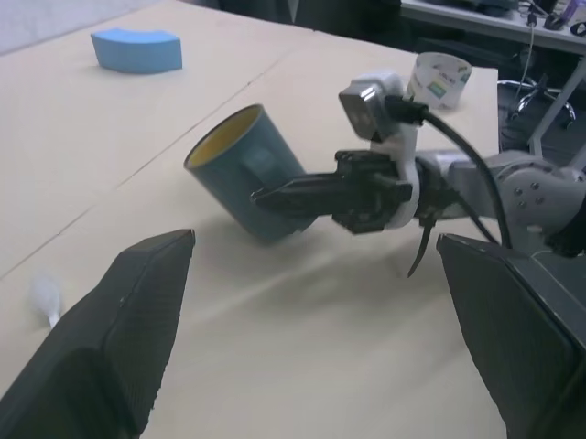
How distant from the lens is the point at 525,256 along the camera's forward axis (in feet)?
0.246

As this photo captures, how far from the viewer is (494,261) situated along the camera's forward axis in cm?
7.6

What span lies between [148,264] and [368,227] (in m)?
0.230

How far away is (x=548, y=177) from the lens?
27.2cm

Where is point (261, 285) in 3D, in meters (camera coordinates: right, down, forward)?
(-0.026, 0.055, 0.306)

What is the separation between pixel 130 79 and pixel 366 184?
529 millimetres

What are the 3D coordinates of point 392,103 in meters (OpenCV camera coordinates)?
(0.065, -0.077, 0.236)

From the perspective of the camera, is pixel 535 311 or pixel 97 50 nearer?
pixel 535 311

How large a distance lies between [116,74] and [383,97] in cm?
56.9

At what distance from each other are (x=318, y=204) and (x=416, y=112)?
93 millimetres

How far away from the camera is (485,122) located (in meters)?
0.569

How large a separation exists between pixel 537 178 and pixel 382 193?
12.2 centimetres

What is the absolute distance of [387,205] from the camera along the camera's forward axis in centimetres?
27.0

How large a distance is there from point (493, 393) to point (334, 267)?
0.812 ft

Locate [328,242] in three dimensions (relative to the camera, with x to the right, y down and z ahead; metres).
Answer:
(0.034, 0.021, 0.343)

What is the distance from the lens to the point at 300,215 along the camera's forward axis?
27.7 centimetres

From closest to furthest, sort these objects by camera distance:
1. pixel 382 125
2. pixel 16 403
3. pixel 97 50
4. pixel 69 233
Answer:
1. pixel 16 403
2. pixel 382 125
3. pixel 69 233
4. pixel 97 50

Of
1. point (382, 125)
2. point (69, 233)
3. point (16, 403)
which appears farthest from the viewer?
point (69, 233)

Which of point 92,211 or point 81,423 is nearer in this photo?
point 81,423

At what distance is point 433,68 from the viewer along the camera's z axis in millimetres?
589

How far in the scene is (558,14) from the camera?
105.2cm

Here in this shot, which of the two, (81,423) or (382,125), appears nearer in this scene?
(81,423)

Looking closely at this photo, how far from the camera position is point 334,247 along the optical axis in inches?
13.34
